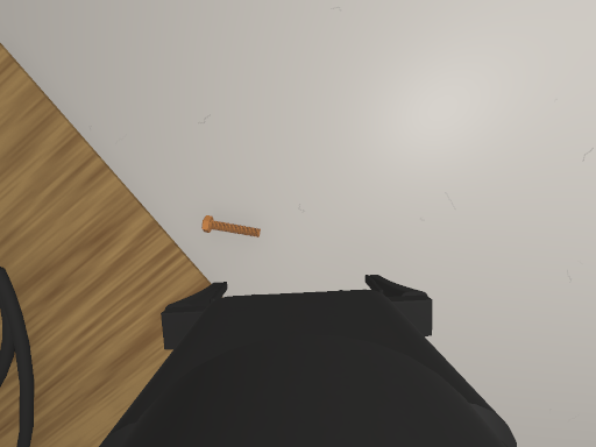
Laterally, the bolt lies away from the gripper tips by 0.041 meters to the left.
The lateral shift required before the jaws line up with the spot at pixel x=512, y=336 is 0.149 meters to the right.
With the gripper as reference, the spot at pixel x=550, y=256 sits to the right.
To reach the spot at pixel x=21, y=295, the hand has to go left.
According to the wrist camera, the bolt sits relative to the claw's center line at 0.031 meters up.
